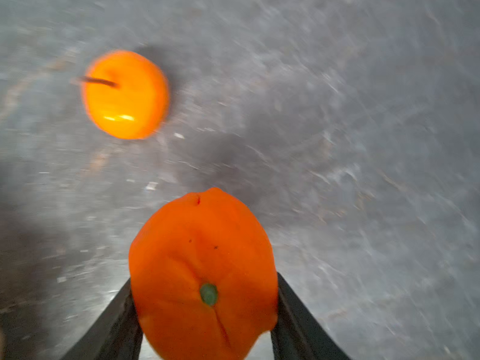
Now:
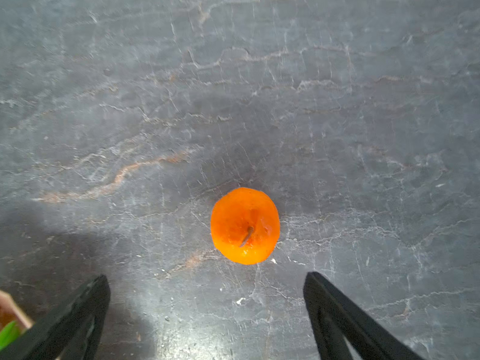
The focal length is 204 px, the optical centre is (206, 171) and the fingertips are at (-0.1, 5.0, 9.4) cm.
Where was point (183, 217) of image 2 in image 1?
[79, 121]
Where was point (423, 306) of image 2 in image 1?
[343, 134]
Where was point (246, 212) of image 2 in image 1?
[111, 70]
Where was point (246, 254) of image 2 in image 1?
[122, 116]
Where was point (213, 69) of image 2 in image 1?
out of view
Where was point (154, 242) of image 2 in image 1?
[56, 154]
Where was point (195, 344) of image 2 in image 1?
[115, 239]
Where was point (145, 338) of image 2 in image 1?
[66, 249]
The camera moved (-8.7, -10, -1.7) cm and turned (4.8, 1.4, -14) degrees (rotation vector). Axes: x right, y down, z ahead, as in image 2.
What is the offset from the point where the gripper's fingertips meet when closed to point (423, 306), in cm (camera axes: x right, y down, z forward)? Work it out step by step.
In image 1: (343, 134)
Lens distortion: small, but non-square pixels can throw off triangulation
Depth ≈ 18.2 cm
Right of the camera ≈ 19.4 cm
Down from the camera ≈ 11.4 cm
Offset = (right, down, depth) − fingertips = (19.4, 11.4, 18.2) − (-0.1, 5.0, 9.4) = (19.5, 6.4, 8.8) cm
Between the fingers? no
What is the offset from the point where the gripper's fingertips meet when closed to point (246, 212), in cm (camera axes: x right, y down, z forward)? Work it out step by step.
In image 1: (111, 70)
Lens distortion: small
With the camera's turn undone = (111, 70) rotated by (-4.8, -1.4, 14) degrees = (133, 70)
Parallax in y = 70 − 212 = -142 px
Pixels from centre = 70 − 171 = -101 px
Depth = (focal length × move down − pixels from centre × move ahead) ÷ parallax = (204 × (-10) − (-101) × (-1.7)) ÷ (-142) = (-2040 − 171.7) ÷ (-142) = -2211.7 ÷ (-142) = 15.6 cm
Right of the camera ≈ 3.1 cm
Down from the camera ≈ 2.9 cm
Offset = (right, down, depth) − fingertips = (3.1, 2.9, 15.6) − (-0.1, 5.0, 9.4) = (3.2, -2.1, 6.2) cm
Between the fingers? no
